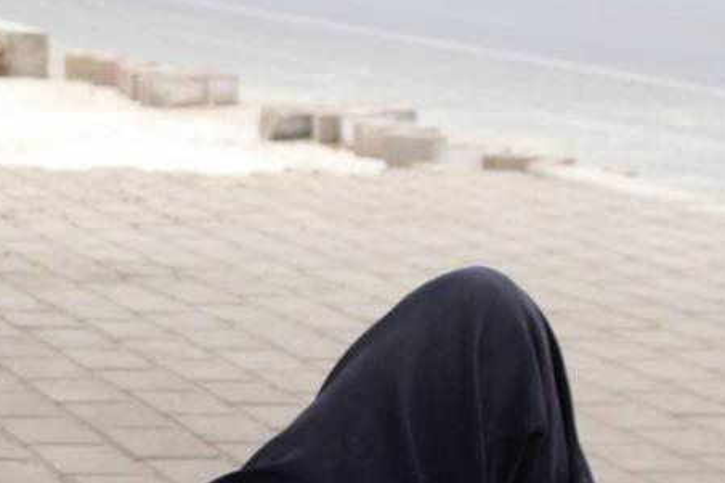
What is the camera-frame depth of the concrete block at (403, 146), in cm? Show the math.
Opposite edges: (349, 141), (445, 146)
Real size across the view ≈ 38.8 cm
Size in pixels = √((445 - 349)² + (146 - 141)²) = 96 px
Focal length ≈ 2490 px
Distance = focal length · real size / size in pixels = 2490 · 38.8 / 96 = 1006.4 cm
